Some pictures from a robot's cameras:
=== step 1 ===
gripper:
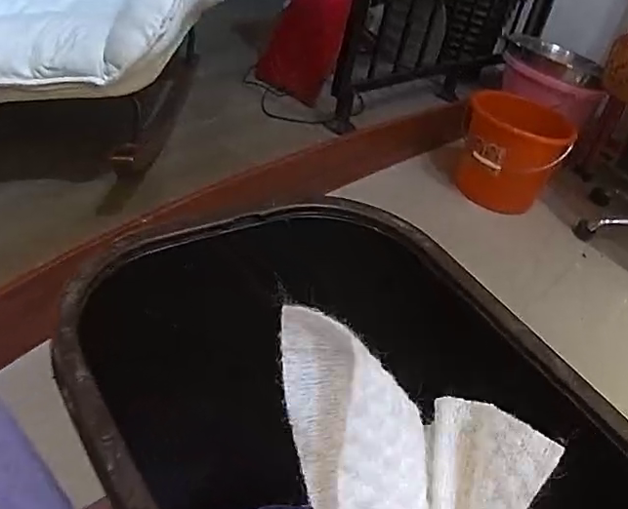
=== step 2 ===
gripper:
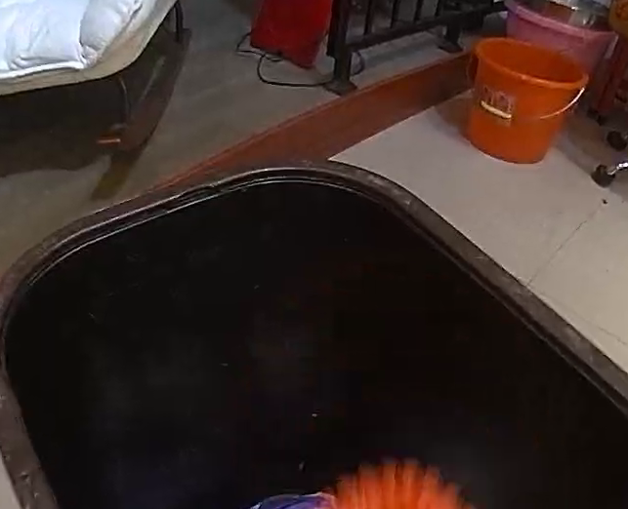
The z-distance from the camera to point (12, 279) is 0.23 m.
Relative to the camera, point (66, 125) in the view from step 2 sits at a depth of 1.24 m.
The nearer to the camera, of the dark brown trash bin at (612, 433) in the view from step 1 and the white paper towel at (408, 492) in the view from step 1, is the white paper towel.
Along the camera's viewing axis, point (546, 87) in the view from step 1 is 1.65 m out.
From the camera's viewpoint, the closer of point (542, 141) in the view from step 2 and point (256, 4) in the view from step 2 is point (542, 141) in the view from step 2.
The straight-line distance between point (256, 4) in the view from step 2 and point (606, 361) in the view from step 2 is 1.96 m.
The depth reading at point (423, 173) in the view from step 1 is 1.66 m.
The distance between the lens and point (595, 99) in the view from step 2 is 1.74 m.
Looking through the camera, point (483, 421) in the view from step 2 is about 0.27 m away.
